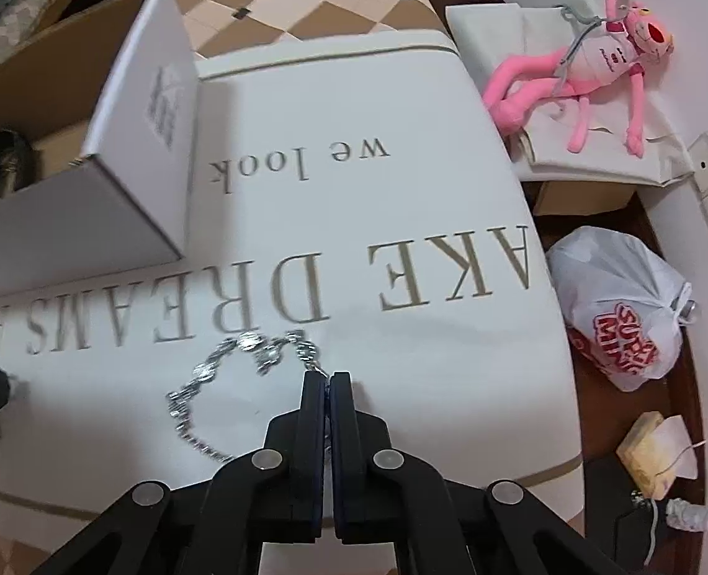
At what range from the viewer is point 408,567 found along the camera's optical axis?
5.3 centimetres

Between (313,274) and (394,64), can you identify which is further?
(394,64)

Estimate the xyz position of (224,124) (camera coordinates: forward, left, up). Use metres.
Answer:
(0.175, 0.065, 0.083)

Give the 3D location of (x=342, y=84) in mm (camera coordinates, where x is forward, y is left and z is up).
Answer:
(185, 5, 109)

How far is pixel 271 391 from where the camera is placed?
5.22 inches

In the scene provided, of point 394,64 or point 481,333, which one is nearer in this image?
point 481,333

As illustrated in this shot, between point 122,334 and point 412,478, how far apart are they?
0.129m

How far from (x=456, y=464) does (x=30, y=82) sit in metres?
0.291

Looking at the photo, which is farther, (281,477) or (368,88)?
(368,88)

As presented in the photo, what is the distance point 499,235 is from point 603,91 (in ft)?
2.044

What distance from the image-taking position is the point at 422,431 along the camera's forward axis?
5.05 inches

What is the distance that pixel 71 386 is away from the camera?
13.0 cm

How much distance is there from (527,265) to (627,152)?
547 mm

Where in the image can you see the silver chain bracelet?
(216, 378)

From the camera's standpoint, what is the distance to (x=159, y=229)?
0.126 m

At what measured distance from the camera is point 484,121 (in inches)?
6.97

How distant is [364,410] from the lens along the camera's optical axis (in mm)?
131

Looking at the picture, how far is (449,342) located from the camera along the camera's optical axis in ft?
0.457
